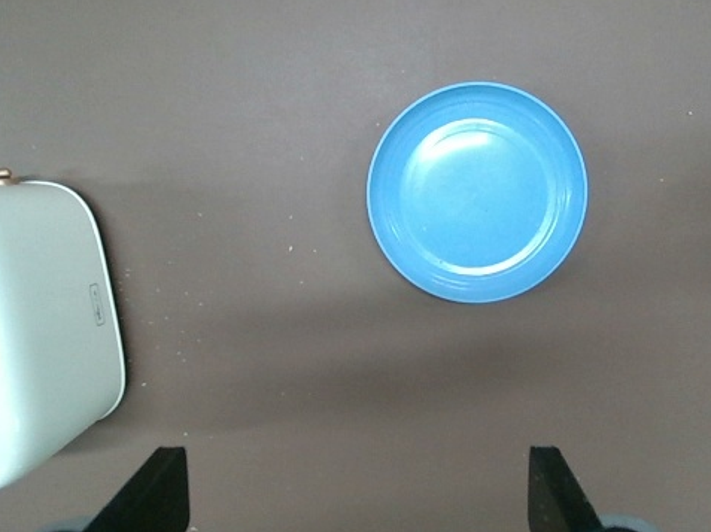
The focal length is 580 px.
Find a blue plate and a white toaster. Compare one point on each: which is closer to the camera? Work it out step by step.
Blue plate: pixel (476, 190), depth ≈ 53.5 cm
White toaster: pixel (27, 322), depth ≈ 41.6 cm
Depths: 41.6 < 53.5
Closer to the camera: white toaster
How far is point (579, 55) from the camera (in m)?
0.529
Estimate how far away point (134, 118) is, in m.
0.533
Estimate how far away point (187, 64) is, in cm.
52.8
